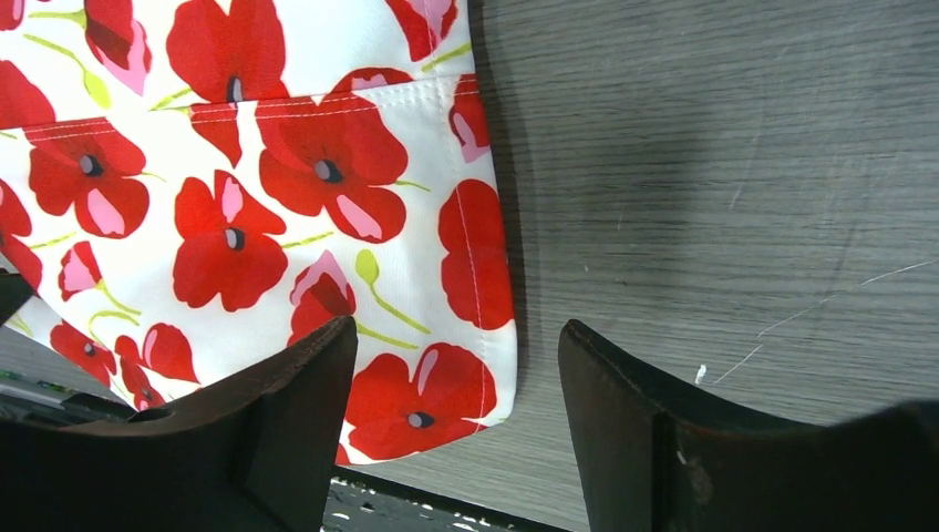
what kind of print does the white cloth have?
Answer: red flowers
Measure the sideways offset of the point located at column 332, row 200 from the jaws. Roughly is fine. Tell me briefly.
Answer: Estimate: 44 millimeters left.
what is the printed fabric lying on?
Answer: a grey wood-grain surface
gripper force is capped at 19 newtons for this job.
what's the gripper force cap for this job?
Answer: the gripper force is capped at 19 newtons.
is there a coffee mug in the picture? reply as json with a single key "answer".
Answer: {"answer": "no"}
